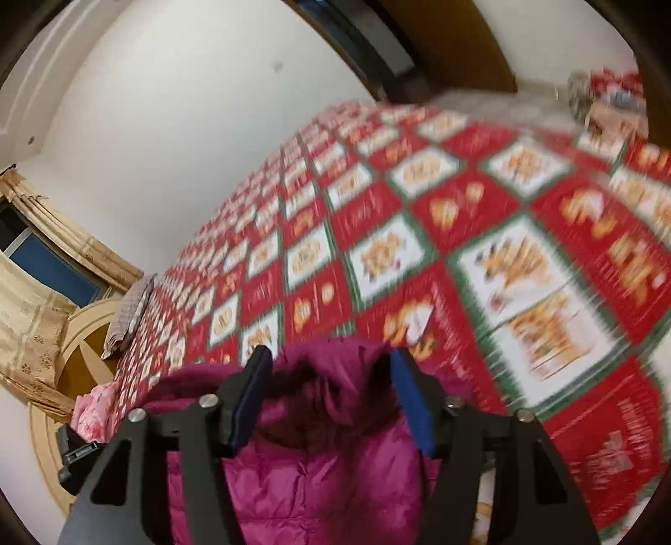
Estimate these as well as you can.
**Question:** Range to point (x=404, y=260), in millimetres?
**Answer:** 229 millimetres from the camera.

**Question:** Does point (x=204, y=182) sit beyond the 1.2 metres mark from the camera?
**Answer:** Yep.

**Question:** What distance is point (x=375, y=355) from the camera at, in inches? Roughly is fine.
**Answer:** 6 inches from the camera.

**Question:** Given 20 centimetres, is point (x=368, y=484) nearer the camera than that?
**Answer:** Yep.

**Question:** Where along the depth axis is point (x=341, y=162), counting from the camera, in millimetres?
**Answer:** I'd say 460 millimetres.

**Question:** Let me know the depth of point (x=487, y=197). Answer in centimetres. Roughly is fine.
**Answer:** Roughly 20 centimetres.

